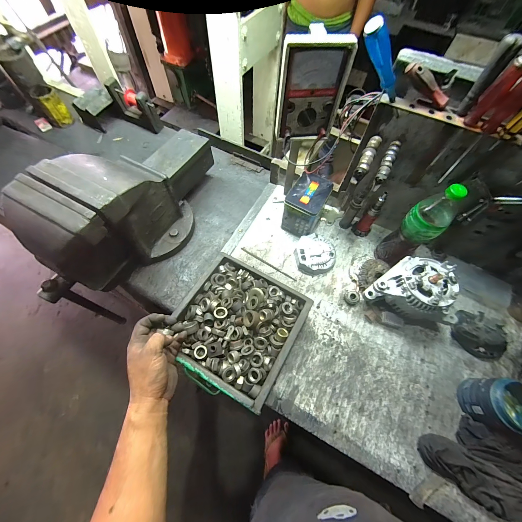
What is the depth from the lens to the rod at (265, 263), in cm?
66.9
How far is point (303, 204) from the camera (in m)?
0.632
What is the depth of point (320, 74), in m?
0.444
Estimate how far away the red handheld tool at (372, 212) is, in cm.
66.1
